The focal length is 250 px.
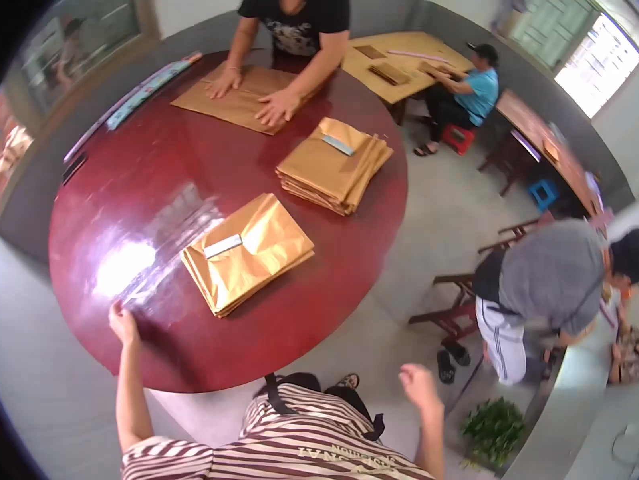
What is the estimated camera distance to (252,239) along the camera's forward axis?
541mm

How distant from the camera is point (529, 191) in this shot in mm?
1708

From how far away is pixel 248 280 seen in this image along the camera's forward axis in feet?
1.62

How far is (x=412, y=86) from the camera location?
4.576 ft

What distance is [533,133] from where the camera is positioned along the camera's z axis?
1424mm

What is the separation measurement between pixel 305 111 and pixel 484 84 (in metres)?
1.48

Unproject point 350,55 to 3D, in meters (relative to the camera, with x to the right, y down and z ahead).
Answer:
(0.202, -1.436, 1.515)

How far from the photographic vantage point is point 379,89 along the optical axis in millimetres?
1296

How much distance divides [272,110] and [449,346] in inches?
58.38

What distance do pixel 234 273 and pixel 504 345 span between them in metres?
1.00

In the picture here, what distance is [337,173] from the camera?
58.9 cm

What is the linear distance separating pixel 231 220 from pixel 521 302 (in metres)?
0.94

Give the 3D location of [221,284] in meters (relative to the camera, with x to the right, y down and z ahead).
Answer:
(-0.209, 0.093, 0.485)

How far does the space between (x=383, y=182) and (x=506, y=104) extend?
200.0 cm

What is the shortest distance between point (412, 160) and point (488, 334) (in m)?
1.31

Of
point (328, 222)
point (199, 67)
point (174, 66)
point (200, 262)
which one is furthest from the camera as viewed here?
point (199, 67)

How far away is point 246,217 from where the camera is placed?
1.842ft

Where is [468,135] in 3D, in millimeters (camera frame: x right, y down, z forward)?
(1373, -999, 1856)

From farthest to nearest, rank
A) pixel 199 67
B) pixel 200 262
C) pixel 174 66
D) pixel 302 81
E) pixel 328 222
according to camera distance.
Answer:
1. pixel 199 67
2. pixel 174 66
3. pixel 302 81
4. pixel 328 222
5. pixel 200 262

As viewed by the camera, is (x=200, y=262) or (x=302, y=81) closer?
(x=200, y=262)

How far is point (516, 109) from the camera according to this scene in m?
1.48

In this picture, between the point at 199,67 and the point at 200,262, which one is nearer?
the point at 200,262
